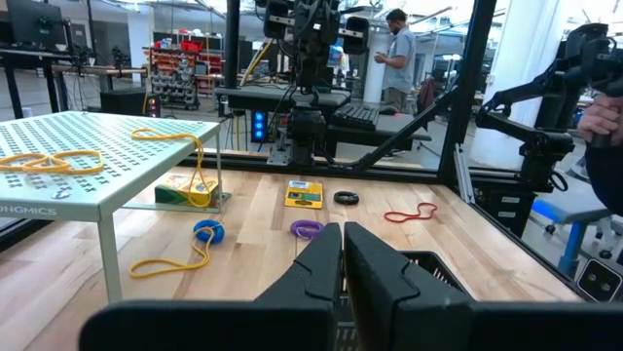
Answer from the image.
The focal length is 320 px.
Input: Estimate how far from the lens the spot at (143, 108) is. [metres] A rough figure will do.
Output: 4.04m from the camera.
Input: Which of the two, the spot at (90, 303) or the spot at (207, 237), is further from the camera?
Output: I'd go with the spot at (207, 237).
Input: Does the camera see the spot at (507, 318) from a shorter distance than the spot at (357, 229)? Answer yes or no.
Output: yes
Input: hey which is further back, the spot at (103, 104) or the spot at (406, 207)
Output: The spot at (103, 104), it's more distant.
Input: I'd like to know the distance between the spot at (406, 207) and the spot at (143, 108). [metres] A rough figure will do.
Output: roughly 4.26m
Input: What distance separates the spot at (207, 237) from the spot at (357, 229) (metres)? A rough figure will do.
Output: 0.40m
